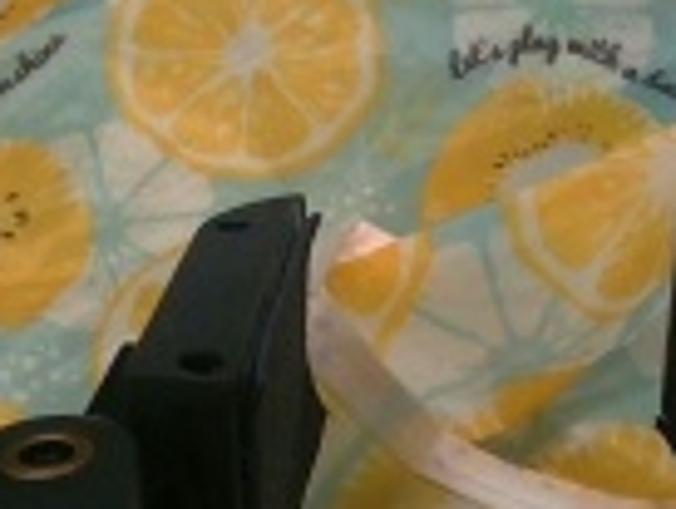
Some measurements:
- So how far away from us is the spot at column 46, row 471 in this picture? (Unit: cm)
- 7.3 cm
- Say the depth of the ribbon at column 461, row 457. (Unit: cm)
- 14.4 cm
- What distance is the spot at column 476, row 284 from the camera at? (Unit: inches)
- 5.9 in
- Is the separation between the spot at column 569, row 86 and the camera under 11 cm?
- no
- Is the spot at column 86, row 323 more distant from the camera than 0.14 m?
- yes
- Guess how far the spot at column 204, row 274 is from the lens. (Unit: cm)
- 9.6 cm
